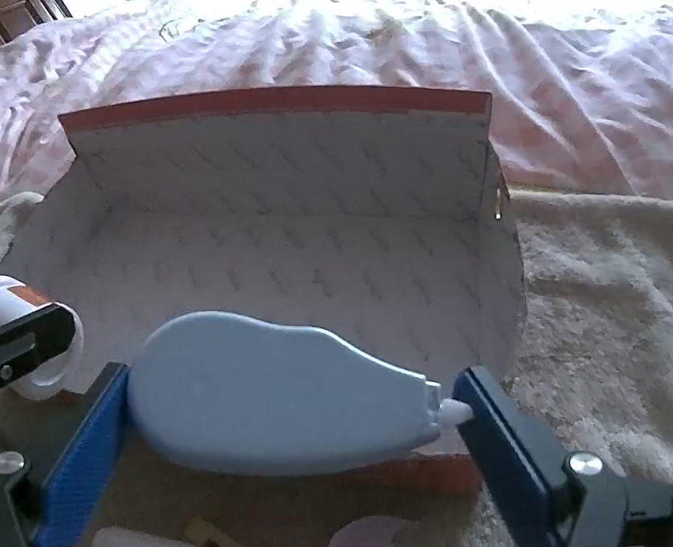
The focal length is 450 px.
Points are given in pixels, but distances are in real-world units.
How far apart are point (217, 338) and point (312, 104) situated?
15.7 cm

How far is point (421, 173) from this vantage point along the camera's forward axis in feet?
0.80

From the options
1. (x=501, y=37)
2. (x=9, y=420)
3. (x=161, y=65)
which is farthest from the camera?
(x=161, y=65)

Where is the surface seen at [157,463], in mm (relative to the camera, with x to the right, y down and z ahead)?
(-82, 91, 188)

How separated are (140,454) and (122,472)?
0.01 m

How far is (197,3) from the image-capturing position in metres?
0.91

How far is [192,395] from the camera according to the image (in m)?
0.10

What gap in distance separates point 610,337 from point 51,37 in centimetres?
86.8

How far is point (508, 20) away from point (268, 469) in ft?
1.78

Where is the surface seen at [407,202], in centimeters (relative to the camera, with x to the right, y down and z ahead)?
(4.3, -4.2, 26.5)

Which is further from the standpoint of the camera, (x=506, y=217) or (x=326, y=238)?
(x=326, y=238)

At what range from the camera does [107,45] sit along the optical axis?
661 mm

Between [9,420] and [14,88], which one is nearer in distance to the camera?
[9,420]

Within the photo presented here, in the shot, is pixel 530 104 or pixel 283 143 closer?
pixel 283 143

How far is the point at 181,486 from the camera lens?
180 mm

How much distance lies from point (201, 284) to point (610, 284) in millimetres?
237

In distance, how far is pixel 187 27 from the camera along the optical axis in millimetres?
747

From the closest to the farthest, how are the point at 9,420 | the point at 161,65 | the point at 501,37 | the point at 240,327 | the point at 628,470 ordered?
the point at 240,327, the point at 628,470, the point at 9,420, the point at 501,37, the point at 161,65

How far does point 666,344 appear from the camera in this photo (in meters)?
0.19

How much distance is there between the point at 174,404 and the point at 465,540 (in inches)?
5.19

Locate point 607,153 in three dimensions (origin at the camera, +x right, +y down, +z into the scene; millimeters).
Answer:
(209, -87, 290)

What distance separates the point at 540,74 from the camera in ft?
1.20

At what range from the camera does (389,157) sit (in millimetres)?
241
